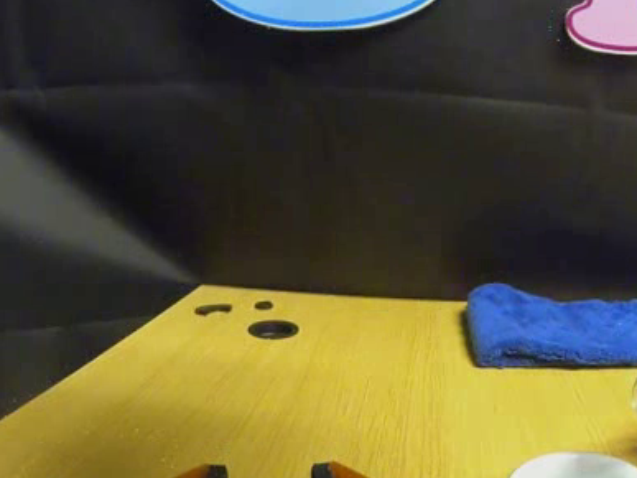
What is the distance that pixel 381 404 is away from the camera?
0.416 m

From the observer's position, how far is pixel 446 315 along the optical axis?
0.642 metres

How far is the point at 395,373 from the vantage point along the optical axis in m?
0.480

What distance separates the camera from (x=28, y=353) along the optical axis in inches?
25.59

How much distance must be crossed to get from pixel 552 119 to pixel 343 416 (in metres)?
0.397

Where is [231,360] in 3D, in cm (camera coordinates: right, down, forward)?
(-8.4, 13.6, 50.1)

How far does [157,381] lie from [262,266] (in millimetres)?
281

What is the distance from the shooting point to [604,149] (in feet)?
1.690

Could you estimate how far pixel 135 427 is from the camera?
0.349 m

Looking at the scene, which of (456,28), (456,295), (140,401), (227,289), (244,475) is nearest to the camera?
(244,475)

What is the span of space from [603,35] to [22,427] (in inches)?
26.33

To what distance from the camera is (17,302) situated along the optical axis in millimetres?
634

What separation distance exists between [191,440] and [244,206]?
1.177 feet

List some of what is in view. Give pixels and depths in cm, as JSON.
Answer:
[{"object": "blue towel", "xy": [604, 323], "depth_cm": 53.7}, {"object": "wooden bench", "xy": [356, 399], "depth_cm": 42.3}]

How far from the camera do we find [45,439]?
311mm

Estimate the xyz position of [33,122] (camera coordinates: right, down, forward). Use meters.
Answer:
(-0.363, -0.170, 0.590)

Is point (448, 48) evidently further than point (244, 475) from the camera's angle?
Yes

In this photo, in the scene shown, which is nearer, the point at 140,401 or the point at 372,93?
the point at 140,401
